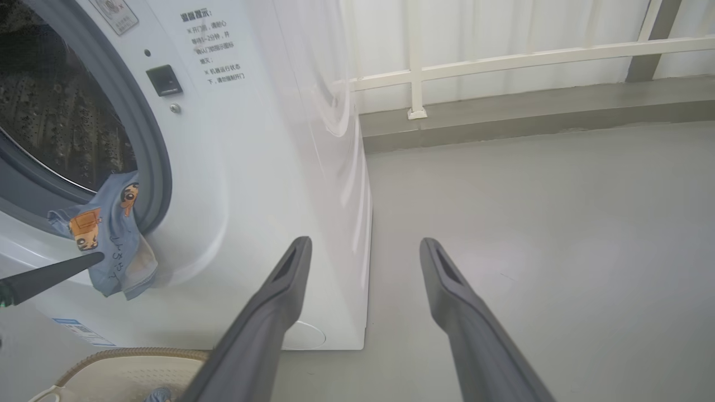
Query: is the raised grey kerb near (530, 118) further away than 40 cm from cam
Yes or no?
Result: yes
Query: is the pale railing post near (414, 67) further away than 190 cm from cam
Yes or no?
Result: no
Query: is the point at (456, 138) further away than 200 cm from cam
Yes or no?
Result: no
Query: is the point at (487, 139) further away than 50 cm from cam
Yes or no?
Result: yes
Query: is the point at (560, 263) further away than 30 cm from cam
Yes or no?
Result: yes
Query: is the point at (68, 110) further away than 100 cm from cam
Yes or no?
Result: no
